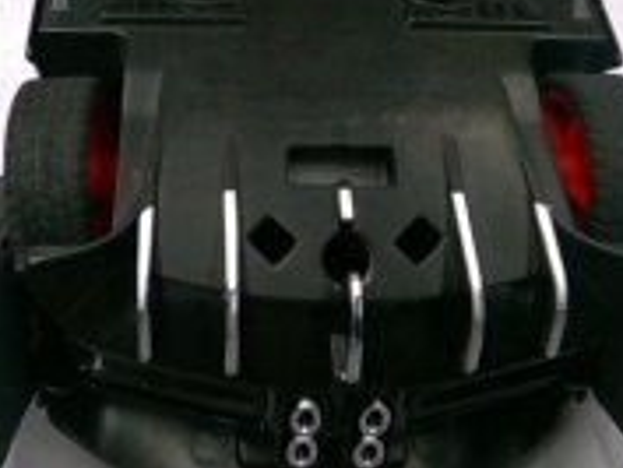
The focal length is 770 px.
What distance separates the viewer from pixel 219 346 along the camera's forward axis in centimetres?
6.6

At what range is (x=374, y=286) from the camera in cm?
6.5

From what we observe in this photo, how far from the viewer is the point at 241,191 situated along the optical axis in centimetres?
6.7

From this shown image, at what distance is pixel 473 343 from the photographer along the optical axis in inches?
2.64

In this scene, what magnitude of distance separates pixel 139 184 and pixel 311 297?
0.060 feet

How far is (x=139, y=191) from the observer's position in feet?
0.220

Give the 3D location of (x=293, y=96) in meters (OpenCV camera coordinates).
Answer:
(-0.002, -0.013, 0.072)

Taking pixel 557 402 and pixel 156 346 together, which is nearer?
pixel 156 346

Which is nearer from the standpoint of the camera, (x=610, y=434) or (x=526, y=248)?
(x=526, y=248)

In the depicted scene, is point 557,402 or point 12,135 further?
point 557,402

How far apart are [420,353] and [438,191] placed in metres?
0.014

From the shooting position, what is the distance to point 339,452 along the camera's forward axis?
0.253 ft

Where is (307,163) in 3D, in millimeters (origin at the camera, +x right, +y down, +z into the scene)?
(0, -7, 71)

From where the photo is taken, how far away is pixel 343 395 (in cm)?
7.3

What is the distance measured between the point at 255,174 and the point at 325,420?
0.025 metres

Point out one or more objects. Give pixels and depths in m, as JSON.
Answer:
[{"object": "toy car", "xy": [315, 5], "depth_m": 0.077}]

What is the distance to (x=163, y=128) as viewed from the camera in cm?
6.9
